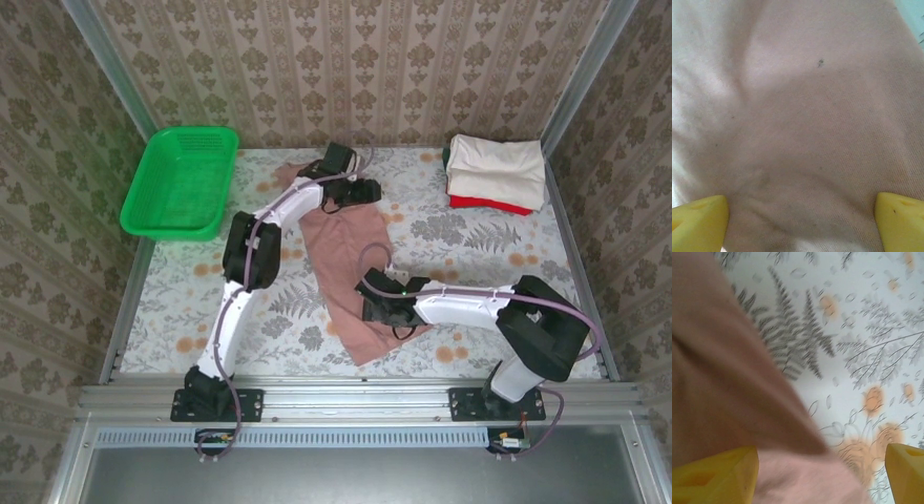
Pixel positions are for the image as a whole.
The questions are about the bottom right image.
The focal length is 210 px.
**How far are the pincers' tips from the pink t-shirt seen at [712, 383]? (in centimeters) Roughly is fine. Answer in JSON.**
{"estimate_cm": 7}

